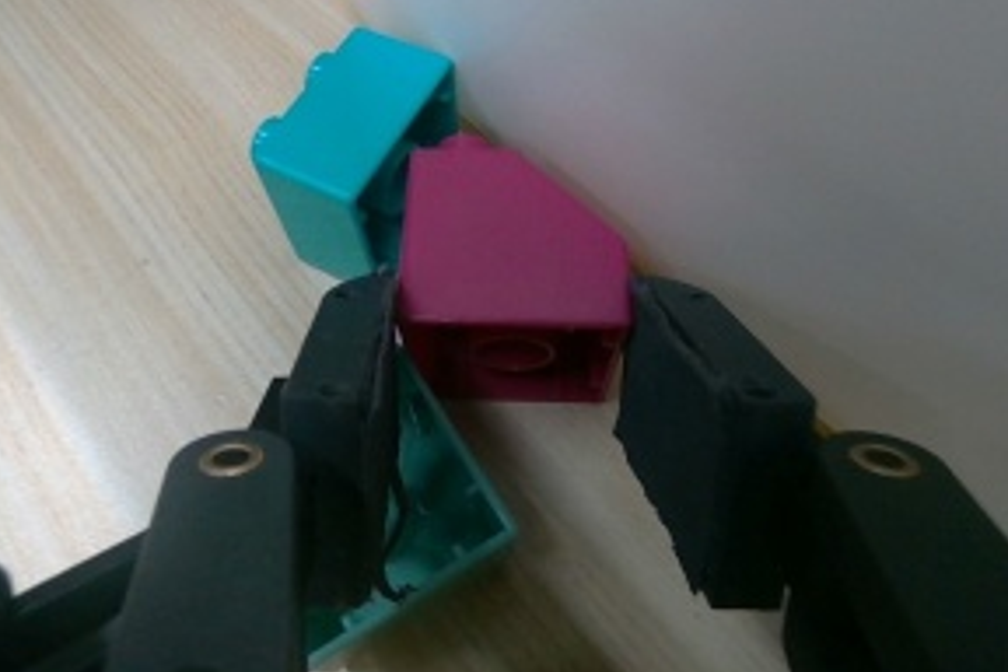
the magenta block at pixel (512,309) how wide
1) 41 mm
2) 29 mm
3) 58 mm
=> 2
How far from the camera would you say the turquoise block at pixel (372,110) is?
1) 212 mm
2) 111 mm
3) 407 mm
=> 2
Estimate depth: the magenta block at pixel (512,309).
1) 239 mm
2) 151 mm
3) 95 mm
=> 3
